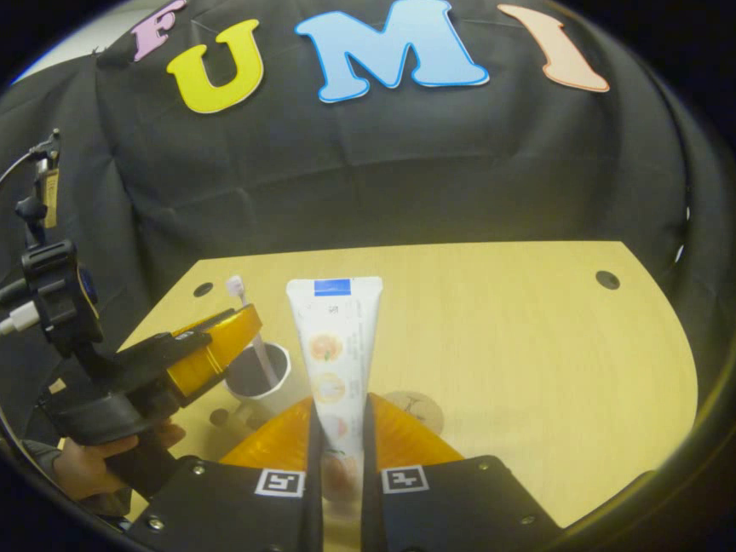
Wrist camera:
shallower of the spot at pixel (325, 149) and the spot at pixel (419, 445) = spot at pixel (419, 445)
nearer of the toothpaste at pixel (336, 344) and the spot at pixel (336, 271) = toothpaste at pixel (336, 344)
depth at the spot at pixel (400, 478) (centimeters) = 6.2
spatial distance the toothpaste at pixel (336, 344) to the spot at pixel (247, 422) (centimeters) = 27.1
farther item, the spot at pixel (247, 422) vs the spot at pixel (343, 485) = spot at pixel (247, 422)
